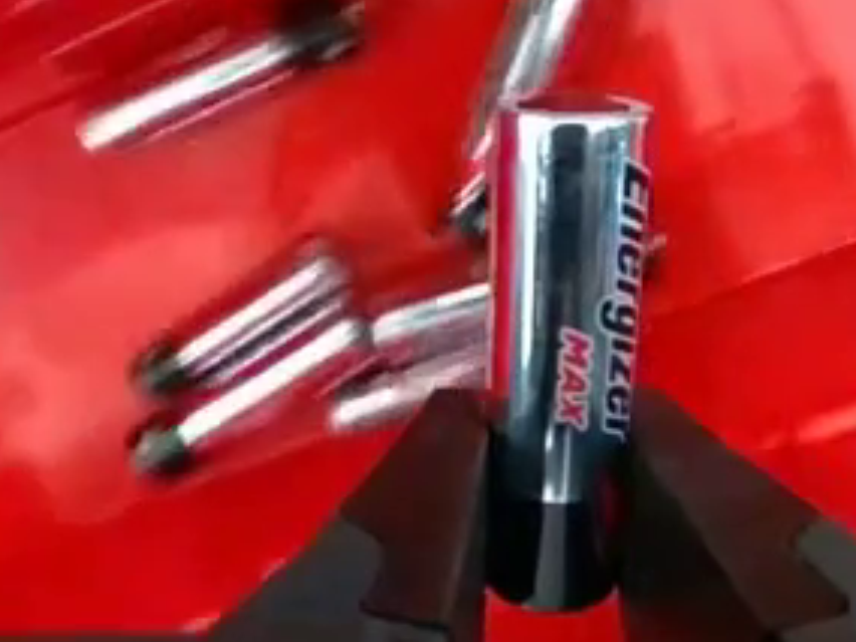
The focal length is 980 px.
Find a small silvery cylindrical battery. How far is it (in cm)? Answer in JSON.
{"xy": [571, 176], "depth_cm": 8.5}
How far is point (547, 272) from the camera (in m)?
0.087
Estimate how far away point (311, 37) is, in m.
0.166
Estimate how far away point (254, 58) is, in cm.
17.0
